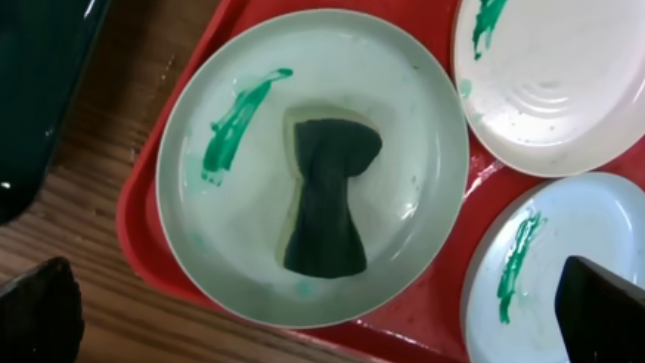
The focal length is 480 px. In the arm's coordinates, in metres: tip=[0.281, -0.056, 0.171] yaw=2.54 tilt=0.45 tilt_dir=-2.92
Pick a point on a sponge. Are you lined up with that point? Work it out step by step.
Sponge: pixel (331, 195)
Going straight down, the gripper lands at: (215, 135)
Offset right in the picture ~ 0.058 m
Offset up in the picture ~ -0.032 m
Picture right, in the arm's axes = (cos(yaw), sin(yaw)) = (cos(2.54), sin(2.54)) = (-0.824, 0.566)
Picture up, in the arm's axes = (-sin(yaw), cos(yaw)) = (-0.566, -0.824)
Move = offset right * picture right + offset up * picture up = 0.058 * (-0.824, 0.566) + (-0.032) * (-0.566, -0.824) = (-0.030, 0.059) m
Goal = tip + move = (0.281, -0.056) + (-0.030, 0.059) = (0.251, 0.003) m
Distance to move = sqrt((-0.030)**2 + 0.059**2) = 0.066 m
Lined up (within 0.02 m)? 0.066 >= 0.02, so no
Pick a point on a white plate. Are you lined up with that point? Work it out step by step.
White plate: pixel (592, 24)
Going straight down, the gripper lands at: (215, 135)
Offset right in the picture ~ 0.255 m
Offset up in the picture ~ 0.066 m
Picture right, in the arm's axes = (cos(yaw), sin(yaw)) = (cos(2.54), sin(2.54)) = (-0.824, 0.566)
Picture up, in the arm's axes = (-sin(yaw), cos(yaw)) = (-0.566, -0.824)
Move = offset right * picture right + offset up * picture up = 0.255 * (-0.824, 0.566) + 0.066 * (-0.566, -0.824) = (-0.247, 0.090) m
Goal = tip + move = (0.281, -0.056) + (-0.247, 0.090) = (0.034, 0.034) m
Distance to move = sqrt((-0.247)**2 + 0.090**2) = 0.263 m
Lined up (within 0.02 m)? 0.263 >= 0.02, so no
